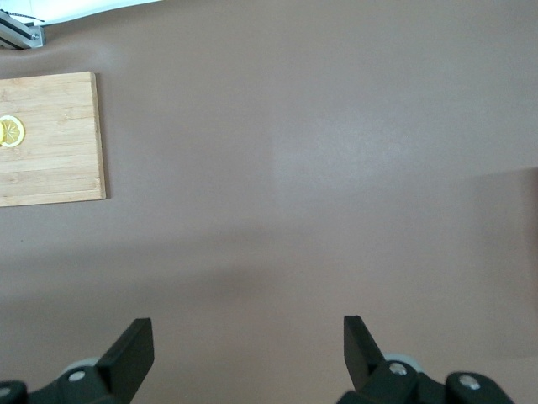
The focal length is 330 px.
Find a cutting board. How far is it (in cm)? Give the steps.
Position in the image: (55, 167)
Edge pixels: (43, 76), (53, 202)
Apparent span = √((53 − 43)² + (202 − 76)²) = 126 px
Real span ≈ 23.5 cm
Distance = focal length × real span ÷ apparent span = 330 × 23.5 ÷ 126 = 61.5 cm
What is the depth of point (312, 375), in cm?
61.0
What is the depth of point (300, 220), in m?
0.599
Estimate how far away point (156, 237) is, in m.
0.619
